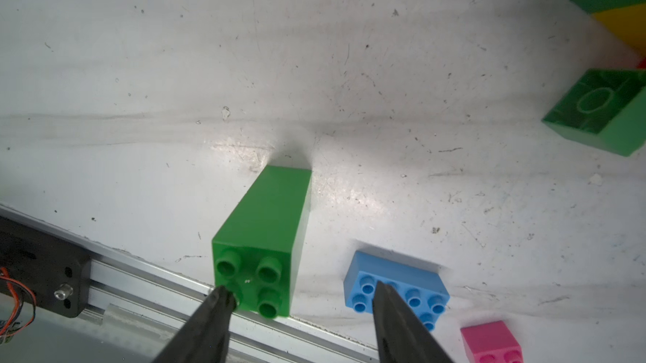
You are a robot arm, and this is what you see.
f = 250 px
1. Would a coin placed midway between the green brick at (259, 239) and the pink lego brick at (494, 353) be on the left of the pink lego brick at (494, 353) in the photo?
Yes.
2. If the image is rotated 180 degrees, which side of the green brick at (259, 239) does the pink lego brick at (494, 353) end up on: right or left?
Left.
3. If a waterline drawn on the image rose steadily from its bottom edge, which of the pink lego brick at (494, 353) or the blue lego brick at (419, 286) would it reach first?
The pink lego brick.
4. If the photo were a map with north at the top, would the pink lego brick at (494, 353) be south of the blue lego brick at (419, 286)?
Yes.
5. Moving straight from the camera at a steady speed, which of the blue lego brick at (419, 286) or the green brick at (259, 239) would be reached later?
The blue lego brick.
